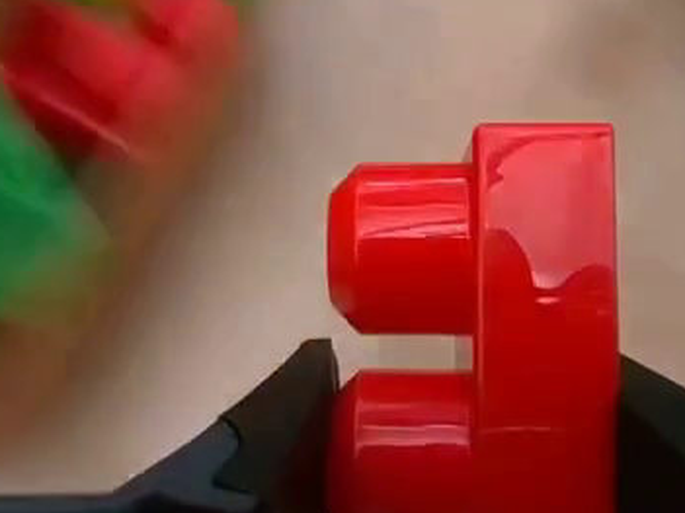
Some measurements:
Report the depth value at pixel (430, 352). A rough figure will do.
Roughly 24 cm

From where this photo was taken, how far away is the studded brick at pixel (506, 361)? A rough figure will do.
Roughly 8 cm

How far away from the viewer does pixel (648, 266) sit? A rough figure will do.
Roughly 27 cm

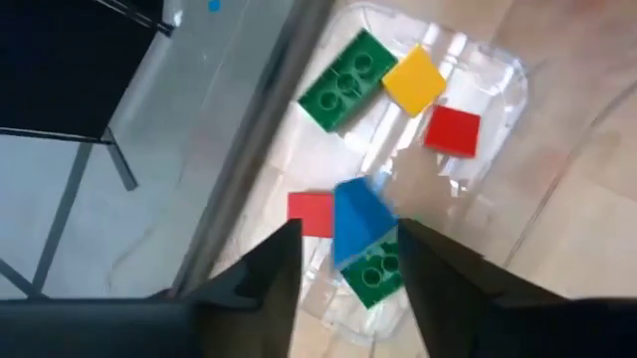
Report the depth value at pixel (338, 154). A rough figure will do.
Roughly 24 cm

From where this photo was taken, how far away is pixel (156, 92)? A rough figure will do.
Roughly 127 cm

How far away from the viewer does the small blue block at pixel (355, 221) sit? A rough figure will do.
Roughly 21 cm

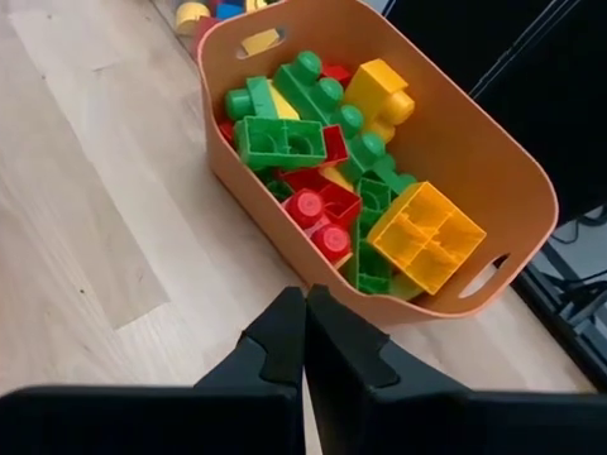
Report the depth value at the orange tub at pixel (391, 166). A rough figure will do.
Roughly 41 cm

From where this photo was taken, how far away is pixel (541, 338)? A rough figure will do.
Roughly 42 cm

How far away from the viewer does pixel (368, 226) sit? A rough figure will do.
Roughly 37 cm

